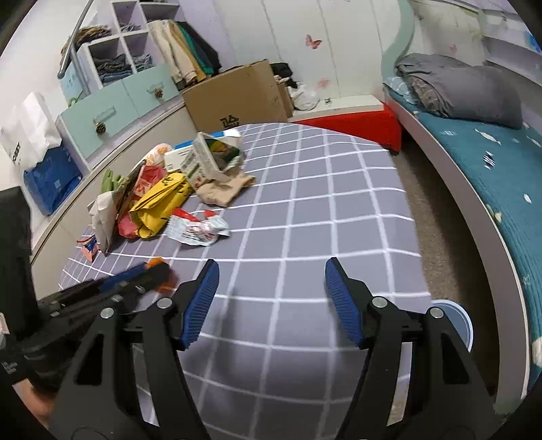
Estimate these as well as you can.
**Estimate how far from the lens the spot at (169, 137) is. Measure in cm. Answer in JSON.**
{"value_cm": 90.3}

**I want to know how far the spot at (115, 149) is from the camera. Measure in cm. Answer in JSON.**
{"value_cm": 70.5}

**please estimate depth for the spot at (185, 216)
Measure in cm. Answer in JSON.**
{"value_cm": 19.8}

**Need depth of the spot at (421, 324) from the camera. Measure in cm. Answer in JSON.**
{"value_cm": 6.1}

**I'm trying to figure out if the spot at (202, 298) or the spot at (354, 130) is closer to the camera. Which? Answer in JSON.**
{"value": "spot at (202, 298)"}

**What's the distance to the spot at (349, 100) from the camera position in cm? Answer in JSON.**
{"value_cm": 131.8}

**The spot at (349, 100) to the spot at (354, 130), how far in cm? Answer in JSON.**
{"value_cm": 28.1}

